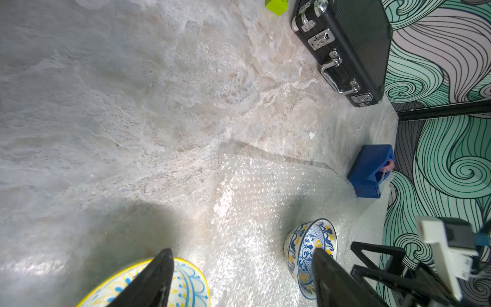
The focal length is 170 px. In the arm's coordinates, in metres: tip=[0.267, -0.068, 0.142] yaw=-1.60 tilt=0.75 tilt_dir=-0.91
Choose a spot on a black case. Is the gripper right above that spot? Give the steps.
Black case: at (346, 48)
Where the gripper would land: (175, 198)
Error right in the image ≈ 0.287 m
Error up in the image ≈ 0.231 m
Image right, in the arm's axes = (cos(yaw), sin(yaw)) = (cos(-1.60), sin(-1.60)) = (-0.029, -1.000)
Image up, in the arm's axes = (-sin(yaw), cos(yaw)) = (1.000, -0.029)
Move = error right × image right + error up × image up = 0.287 × (-0.029, -1.000) + 0.231 × (1.000, -0.029) = (0.223, -0.294) m
Goal = tip + move = (0.267, -0.068) + (0.223, -0.294) = (0.490, -0.362) m
Length of the move = √(0.223² + (-0.294)²) = 0.369 m
Lined up (within 0.02 m)? 0.369 ≥ 0.02, so no
